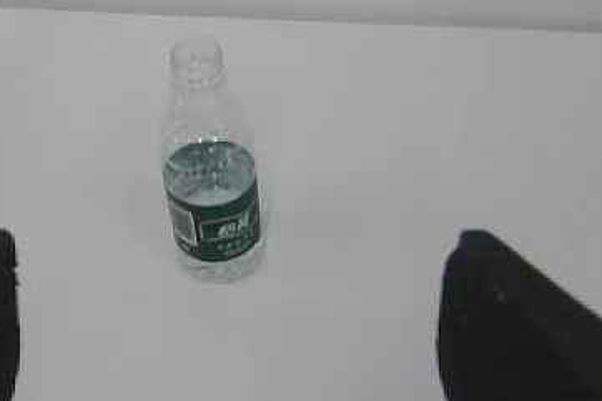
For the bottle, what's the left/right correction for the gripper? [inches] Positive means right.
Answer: -0.2
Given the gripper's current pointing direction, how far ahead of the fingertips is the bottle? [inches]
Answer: 12.7
